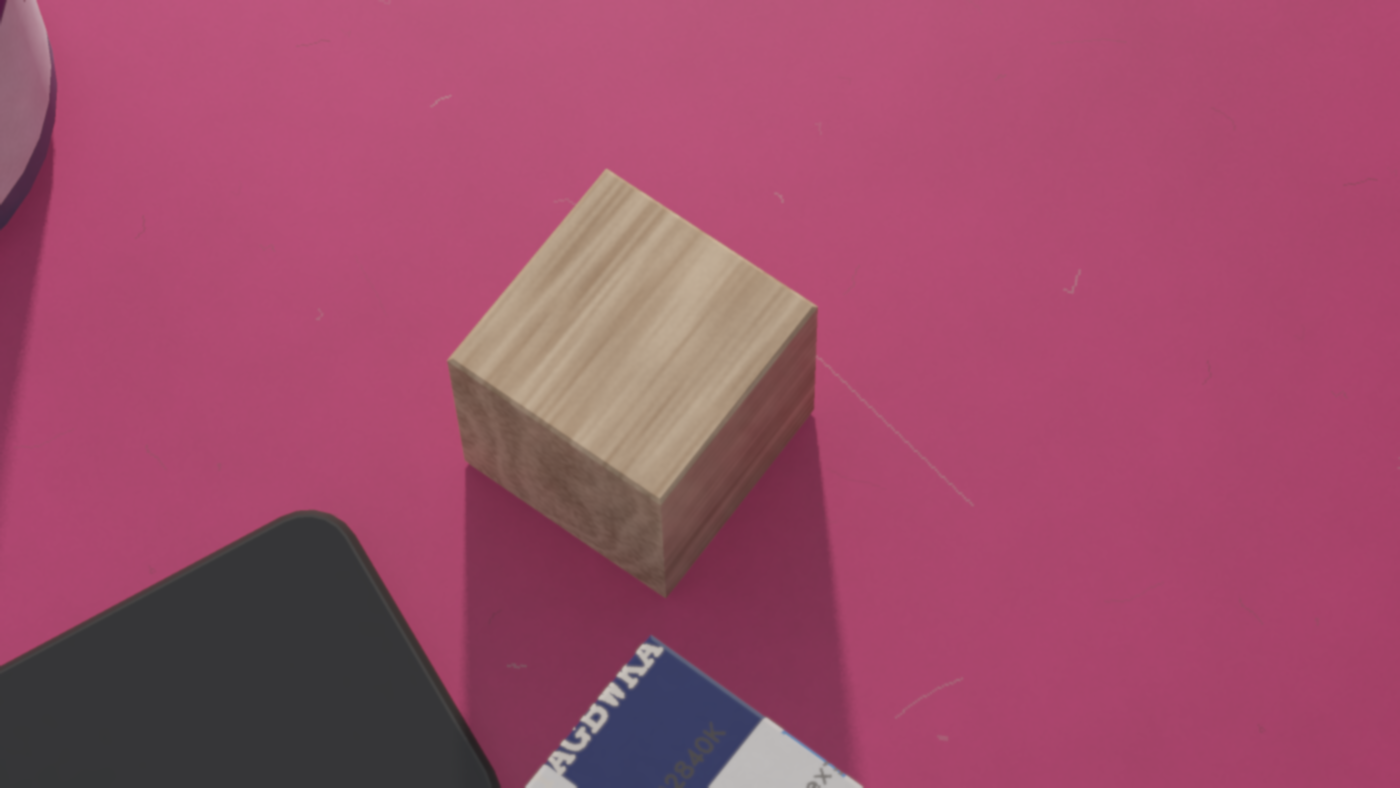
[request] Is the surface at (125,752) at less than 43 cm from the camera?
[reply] no
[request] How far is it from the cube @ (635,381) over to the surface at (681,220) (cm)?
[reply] roughly 3.0 cm
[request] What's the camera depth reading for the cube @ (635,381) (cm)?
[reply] roughly 63.5 cm
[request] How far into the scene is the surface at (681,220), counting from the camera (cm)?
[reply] roughly 64.7 cm
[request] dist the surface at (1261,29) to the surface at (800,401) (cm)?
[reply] roughly 11.7 cm
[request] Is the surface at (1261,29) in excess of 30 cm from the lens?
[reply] yes
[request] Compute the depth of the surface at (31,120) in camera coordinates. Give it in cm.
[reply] roughly 68.2 cm
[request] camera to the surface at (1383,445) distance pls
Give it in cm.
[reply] roughly 67.6 cm
